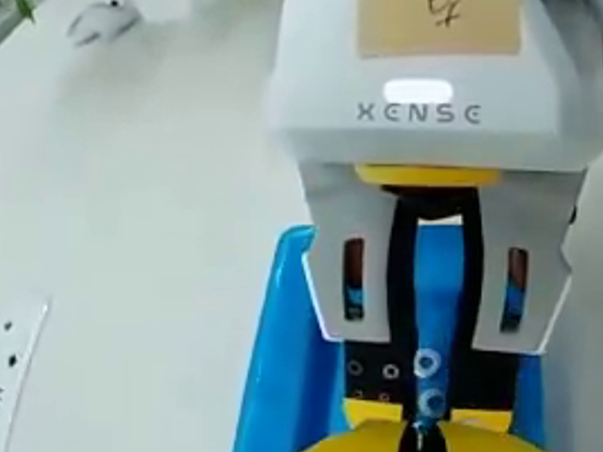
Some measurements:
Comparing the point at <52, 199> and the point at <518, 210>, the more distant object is the point at <52, 199>.
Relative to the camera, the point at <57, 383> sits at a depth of 11.2 inches.
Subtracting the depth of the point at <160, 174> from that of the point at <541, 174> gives -10.2 inches.
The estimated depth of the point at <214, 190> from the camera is 13.8 inches.
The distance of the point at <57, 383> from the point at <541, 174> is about 12.4 inches.
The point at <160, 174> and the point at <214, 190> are 2.4 inches apart.
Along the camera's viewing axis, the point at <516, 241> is 5.1 inches out.
